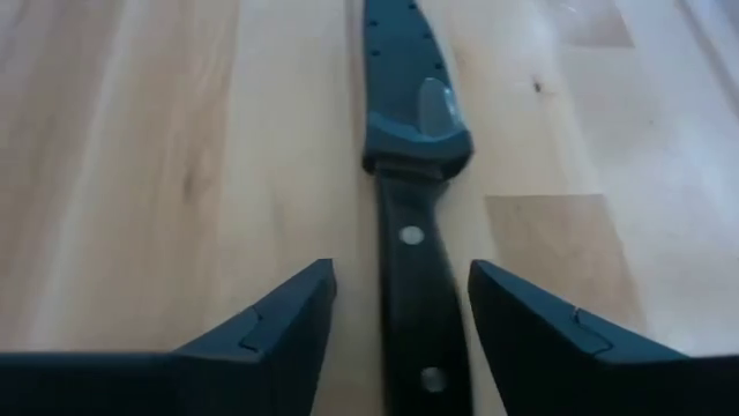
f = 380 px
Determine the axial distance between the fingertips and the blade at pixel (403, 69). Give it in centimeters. 4.1
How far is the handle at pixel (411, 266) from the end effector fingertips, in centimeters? 1.3
